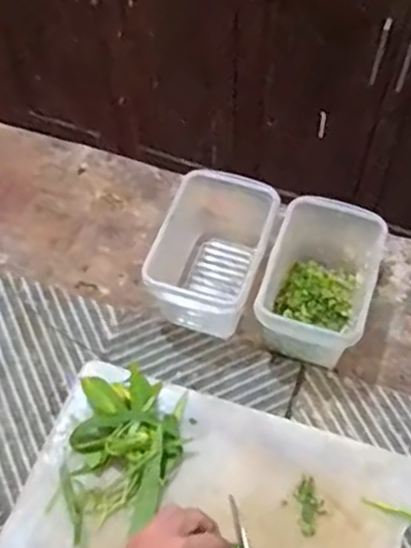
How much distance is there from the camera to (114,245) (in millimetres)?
788

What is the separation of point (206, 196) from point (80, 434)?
320 mm

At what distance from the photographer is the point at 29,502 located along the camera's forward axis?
0.617 metres

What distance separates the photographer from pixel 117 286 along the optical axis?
2.486 ft

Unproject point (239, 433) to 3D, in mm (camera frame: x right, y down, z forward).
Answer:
(33, 157, 644)

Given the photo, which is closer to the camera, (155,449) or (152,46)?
(155,449)

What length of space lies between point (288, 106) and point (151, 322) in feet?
3.252

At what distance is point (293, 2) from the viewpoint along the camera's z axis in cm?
138.7

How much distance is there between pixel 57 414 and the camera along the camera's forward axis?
66.4cm

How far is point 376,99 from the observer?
1426 mm

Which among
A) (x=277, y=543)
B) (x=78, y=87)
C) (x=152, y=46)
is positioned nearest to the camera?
(x=277, y=543)

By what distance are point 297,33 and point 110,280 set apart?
903 millimetres

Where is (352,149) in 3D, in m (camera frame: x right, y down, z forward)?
(0.349, -0.294, 1.559)

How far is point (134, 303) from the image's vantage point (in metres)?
0.744

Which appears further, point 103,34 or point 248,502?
point 103,34

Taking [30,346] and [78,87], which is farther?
[78,87]

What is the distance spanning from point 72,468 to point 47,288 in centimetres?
21.8

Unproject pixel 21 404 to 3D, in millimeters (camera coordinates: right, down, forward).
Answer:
(-183, 131, 679)

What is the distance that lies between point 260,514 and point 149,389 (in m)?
0.162

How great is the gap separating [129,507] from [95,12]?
4.132ft

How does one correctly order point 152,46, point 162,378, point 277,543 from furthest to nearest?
point 152,46 > point 162,378 > point 277,543

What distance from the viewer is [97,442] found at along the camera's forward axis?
633 mm

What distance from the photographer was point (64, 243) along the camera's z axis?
795mm
